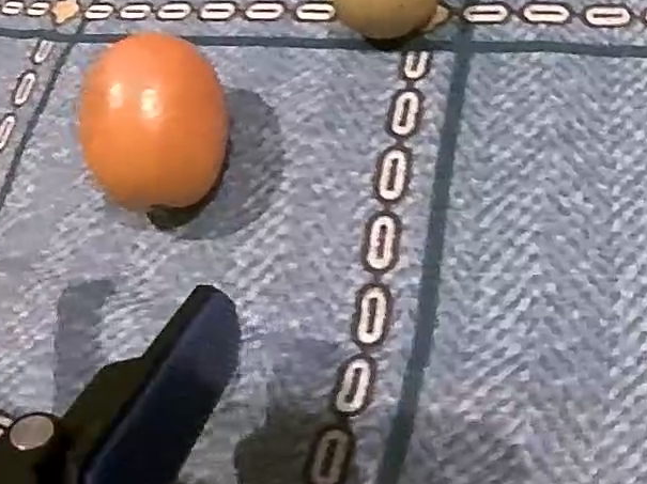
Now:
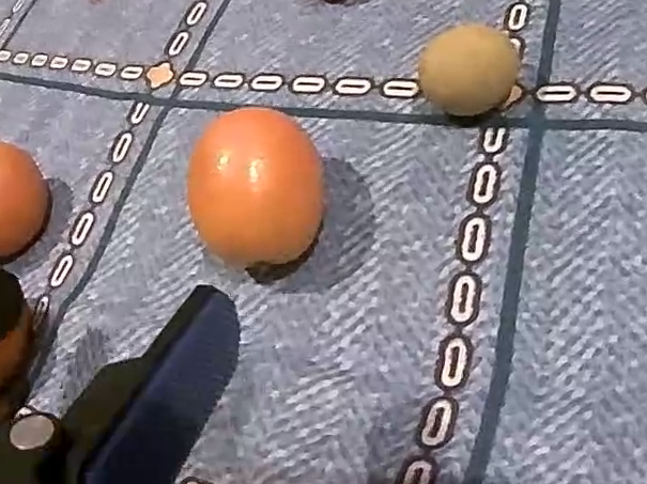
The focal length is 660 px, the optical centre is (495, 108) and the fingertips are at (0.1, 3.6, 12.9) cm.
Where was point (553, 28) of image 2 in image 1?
out of view
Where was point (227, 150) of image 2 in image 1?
[119, 79]
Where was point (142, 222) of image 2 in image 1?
[43, 168]
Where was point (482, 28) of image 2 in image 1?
out of view
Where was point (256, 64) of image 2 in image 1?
out of view
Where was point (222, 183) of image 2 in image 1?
[114, 117]
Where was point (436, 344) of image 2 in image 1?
[352, 295]
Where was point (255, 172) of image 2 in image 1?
[149, 103]
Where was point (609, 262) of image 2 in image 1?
[545, 199]
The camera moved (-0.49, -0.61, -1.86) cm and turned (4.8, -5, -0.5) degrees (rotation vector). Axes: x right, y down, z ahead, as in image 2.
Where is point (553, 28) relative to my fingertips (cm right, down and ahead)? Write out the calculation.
In image 1: out of view, so can't triangulate
Estimated depth ≈ 20.9 cm
Right of the camera = (x − centre x) × depth / focal length = (553 − 495) × 20.9 / 660 = 1.8 cm
Down from the camera = (y − centre y) × depth / focal length = (28 − 108) × 20.9 / 660 = -2.5 cm
From the fingertips = (right, down, depth) − fingertips = (1.8, -2.5, 20.9) − (0.1, 3.6, 12.9) = (1.7, -6.1, 8.0) cm
Between the fingers? no
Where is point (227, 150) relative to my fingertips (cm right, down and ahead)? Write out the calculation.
In image 1: (119, 79)
Lens distortion: too large to triangulate
Estimated depth ≈ 15.2 cm
Right of the camera ≈ -6.6 cm
Down from the camera ≈ 1.0 cm
From the fingertips = (right, down, depth) − fingertips = (-6.6, 1.0, 15.2) − (0.1, 3.6, 12.9) = (-6.7, -2.6, 2.3) cm
Between the fingers? no
